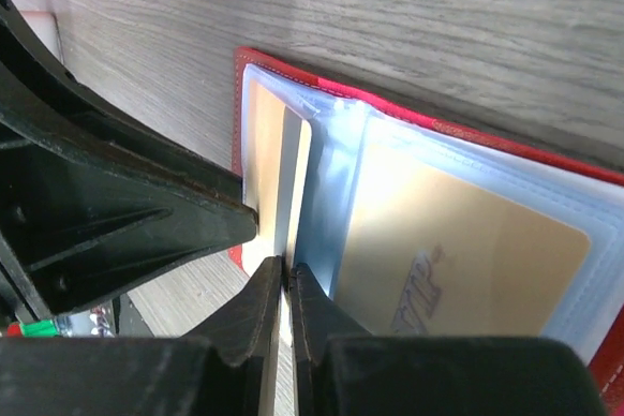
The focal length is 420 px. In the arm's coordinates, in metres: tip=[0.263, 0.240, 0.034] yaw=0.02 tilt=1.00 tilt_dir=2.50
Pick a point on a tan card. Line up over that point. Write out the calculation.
Tan card: pixel (446, 257)
Spot straight below the gripper: (284, 267)
Gap right in the picture ≈ 0.056 m
Gap up in the picture ≈ 0.022 m
Picture right, in the arm's axes = (cos(yaw), sin(yaw)) = (cos(0.02), sin(0.02)) = (1.000, 0.020)
Picture up, in the arm's axes = (-sin(yaw), cos(yaw)) = (-0.020, 1.000)
Move = gap right × picture right + gap up × picture up = 0.056 × (1.000, 0.020) + 0.022 × (-0.020, 1.000) = (0.056, 0.023) m
New position = tip + move = (0.263, 0.240) + (0.056, 0.023) = (0.319, 0.263) m
Length of the move = √(0.056² + 0.023²) = 0.061 m
Lined up before moving (within 0.02 m)? 0.061 ≥ 0.02, so no
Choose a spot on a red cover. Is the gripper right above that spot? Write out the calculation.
Red cover: pixel (610, 365)
Spot straight below the gripper: (284, 267)
Gap right in the picture ≈ 0.093 m
Gap up in the picture ≈ 0.009 m (measured parallel to the ground, though from here the point appears below the landing spot)
Picture right, in the arm's axes = (cos(yaw), sin(yaw)) = (cos(0.02), sin(0.02)) = (1.000, 0.020)
Picture up, in the arm's axes = (-sin(yaw), cos(yaw)) = (-0.020, 1.000)
Move = gap right × picture right + gap up × picture up = 0.093 × (1.000, 0.020) + 0.009 × (-0.020, 1.000) = (0.093, 0.011) m
New position = tip + move = (0.263, 0.240) + (0.093, 0.011) = (0.356, 0.251) m
Length of the move = √(0.093² + 0.011²) = 0.094 m
Lined up (within 0.02 m)? 0.094 ≥ 0.02, so no
